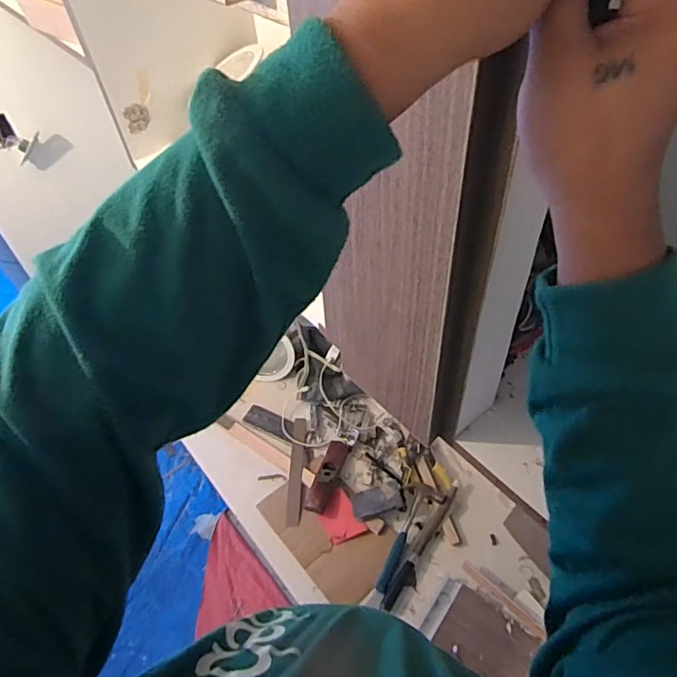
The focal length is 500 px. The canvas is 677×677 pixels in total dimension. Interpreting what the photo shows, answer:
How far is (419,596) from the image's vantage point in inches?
40.97

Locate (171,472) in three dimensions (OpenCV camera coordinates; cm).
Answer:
(-73.8, 59.3, 221.6)

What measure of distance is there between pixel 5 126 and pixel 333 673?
5.544 ft

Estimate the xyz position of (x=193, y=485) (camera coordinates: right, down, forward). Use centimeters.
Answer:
(-63.6, 64.4, 219.9)

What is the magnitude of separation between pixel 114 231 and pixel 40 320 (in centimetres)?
5.2

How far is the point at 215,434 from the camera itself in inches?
51.36

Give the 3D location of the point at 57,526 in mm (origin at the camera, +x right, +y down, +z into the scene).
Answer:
(-125, 84, 224)

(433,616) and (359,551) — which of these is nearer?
(433,616)

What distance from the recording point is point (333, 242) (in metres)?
0.24

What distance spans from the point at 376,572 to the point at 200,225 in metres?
1.03

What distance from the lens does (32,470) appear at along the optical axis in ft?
0.71

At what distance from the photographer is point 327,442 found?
1288 mm

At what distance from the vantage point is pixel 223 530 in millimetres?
2021

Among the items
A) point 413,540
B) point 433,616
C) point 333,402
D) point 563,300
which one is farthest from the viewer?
point 333,402

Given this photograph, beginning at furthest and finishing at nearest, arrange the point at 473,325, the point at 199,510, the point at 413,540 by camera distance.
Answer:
the point at 199,510, the point at 413,540, the point at 473,325

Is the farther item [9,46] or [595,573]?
[9,46]

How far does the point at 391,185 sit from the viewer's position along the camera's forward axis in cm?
39.7

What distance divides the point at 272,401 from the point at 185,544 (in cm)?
106.0

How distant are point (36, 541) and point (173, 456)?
218.9cm

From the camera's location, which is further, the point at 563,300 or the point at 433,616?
the point at 433,616

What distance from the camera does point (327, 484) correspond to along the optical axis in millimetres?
1157

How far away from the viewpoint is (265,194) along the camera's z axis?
0.21 metres

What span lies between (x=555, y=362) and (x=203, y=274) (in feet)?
0.64
